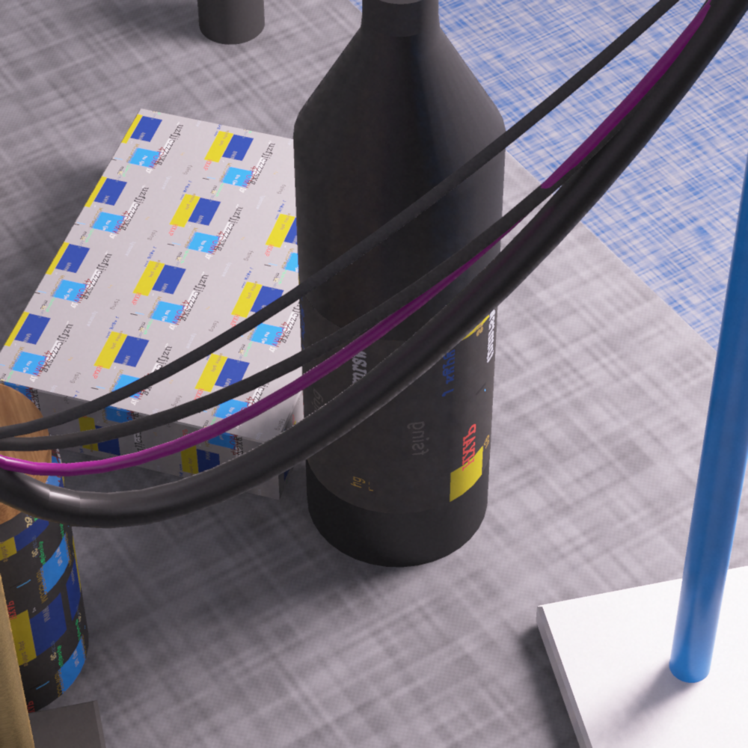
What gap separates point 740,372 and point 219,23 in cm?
56.0

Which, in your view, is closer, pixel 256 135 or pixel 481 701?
pixel 481 701

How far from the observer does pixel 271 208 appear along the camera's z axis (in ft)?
3.92

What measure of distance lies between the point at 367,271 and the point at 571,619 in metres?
0.21

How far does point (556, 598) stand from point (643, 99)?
36.3cm

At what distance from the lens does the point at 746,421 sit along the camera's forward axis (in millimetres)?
896

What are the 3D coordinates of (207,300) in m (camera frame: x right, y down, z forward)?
(-0.083, -0.037, 1.150)

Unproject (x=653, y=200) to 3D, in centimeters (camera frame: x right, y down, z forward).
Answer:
(29.8, -18.5, 244.5)

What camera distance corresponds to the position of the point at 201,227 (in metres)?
1.19

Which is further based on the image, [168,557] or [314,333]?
[168,557]

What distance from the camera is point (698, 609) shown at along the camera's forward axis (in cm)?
98.3

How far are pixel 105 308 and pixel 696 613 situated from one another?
1.130 ft

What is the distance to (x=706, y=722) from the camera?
1008 millimetres

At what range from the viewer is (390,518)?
106.0 cm

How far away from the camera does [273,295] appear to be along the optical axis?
1.15 meters

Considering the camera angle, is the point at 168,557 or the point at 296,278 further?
the point at 296,278

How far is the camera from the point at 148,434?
1108 mm
